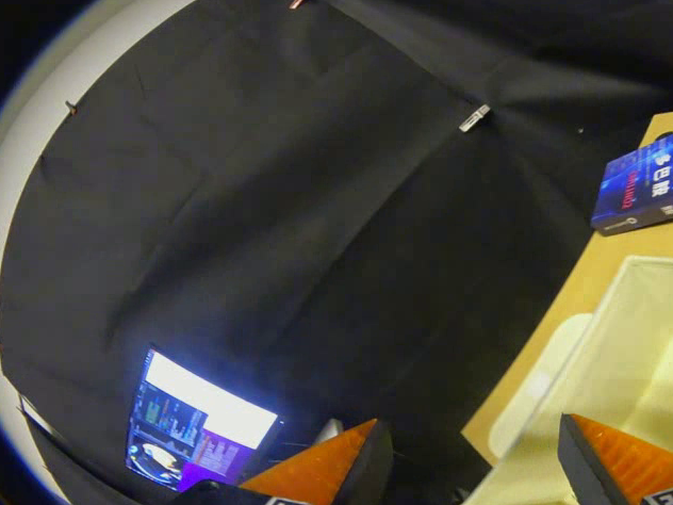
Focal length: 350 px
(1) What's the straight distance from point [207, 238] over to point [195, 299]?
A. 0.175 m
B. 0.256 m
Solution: A
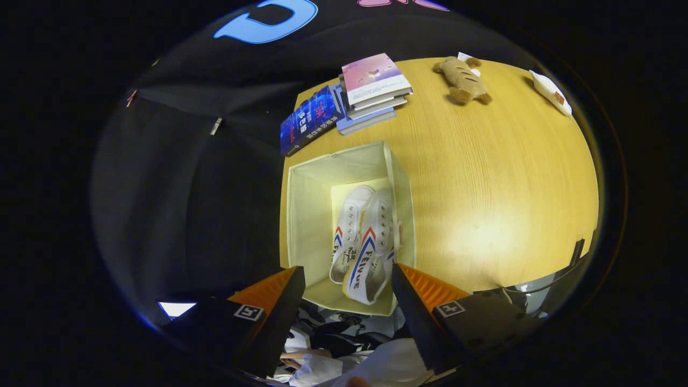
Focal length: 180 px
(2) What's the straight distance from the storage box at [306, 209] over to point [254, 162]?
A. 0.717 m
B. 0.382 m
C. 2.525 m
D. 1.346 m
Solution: A
